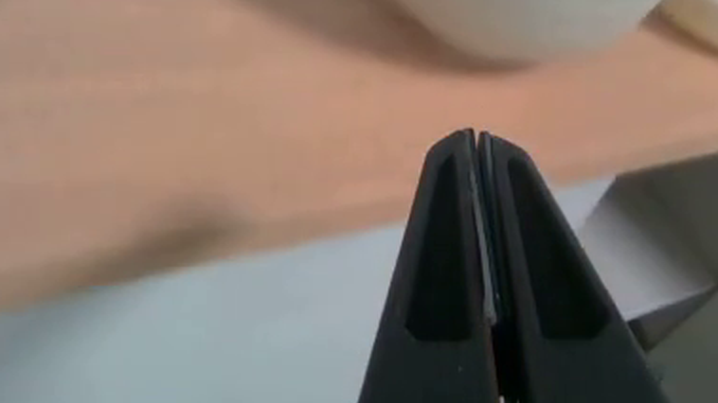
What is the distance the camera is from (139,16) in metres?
0.234

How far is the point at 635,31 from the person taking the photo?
31.2 cm

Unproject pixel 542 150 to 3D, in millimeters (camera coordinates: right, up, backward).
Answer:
(69, 19, -225)

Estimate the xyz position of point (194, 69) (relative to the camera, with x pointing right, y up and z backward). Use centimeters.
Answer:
(-5.6, 4.6, -21.9)

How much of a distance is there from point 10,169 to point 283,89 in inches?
3.36

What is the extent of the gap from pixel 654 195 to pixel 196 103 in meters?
0.697

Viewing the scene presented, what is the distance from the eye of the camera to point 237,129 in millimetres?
202

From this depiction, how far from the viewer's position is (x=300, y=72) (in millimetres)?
229

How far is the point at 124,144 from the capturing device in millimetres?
189

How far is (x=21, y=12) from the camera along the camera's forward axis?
22.3cm

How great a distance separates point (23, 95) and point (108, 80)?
0.079 ft

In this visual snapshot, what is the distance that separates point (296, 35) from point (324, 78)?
1.12 inches

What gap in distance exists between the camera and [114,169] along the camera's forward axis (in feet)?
0.595

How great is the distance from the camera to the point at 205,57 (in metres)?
0.225

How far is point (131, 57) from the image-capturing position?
8.54 inches

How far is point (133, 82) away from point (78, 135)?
0.029 m

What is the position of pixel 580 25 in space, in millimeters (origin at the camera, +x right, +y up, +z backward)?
(85, 67, -227)

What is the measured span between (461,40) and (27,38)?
0.504 ft
